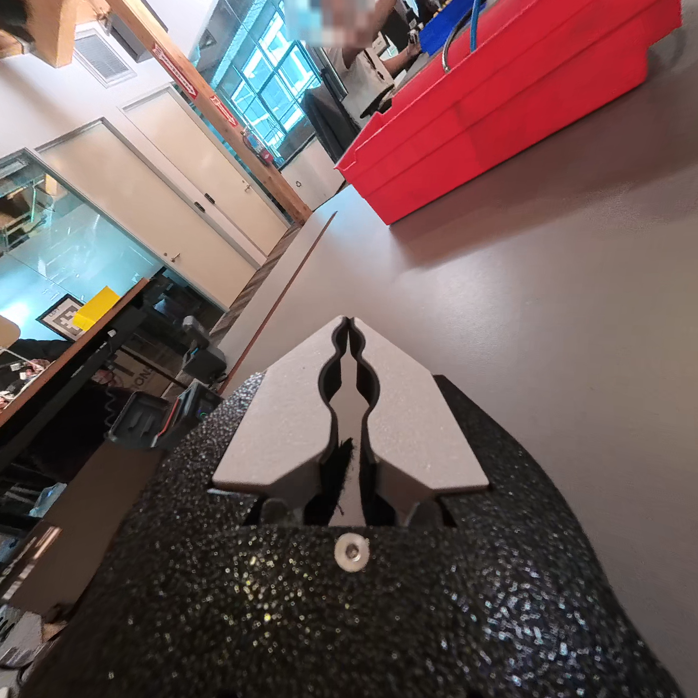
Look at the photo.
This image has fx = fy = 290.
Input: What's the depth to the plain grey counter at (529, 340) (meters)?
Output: 0.168 m.
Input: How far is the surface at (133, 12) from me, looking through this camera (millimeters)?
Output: 2559 mm.
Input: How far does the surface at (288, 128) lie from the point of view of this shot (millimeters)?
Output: 4705 mm.
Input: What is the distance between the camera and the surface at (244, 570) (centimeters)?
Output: 4.7 cm.
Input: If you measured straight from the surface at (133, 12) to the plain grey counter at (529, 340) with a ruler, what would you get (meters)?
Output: 4.275 m.
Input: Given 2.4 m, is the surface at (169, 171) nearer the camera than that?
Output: No.
